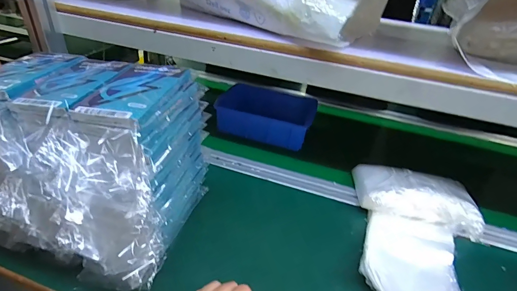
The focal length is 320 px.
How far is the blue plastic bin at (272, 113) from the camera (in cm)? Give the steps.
Endpoints: (215, 101), (311, 125)
Actual size: about 21.1 cm
Size in the image = sqrt((311 - 215)^2 + (125 - 101)^2) = 99 px
Depth = focal length * actual size / size in the image = 320 * 21.1 / 99 = 68.2 cm
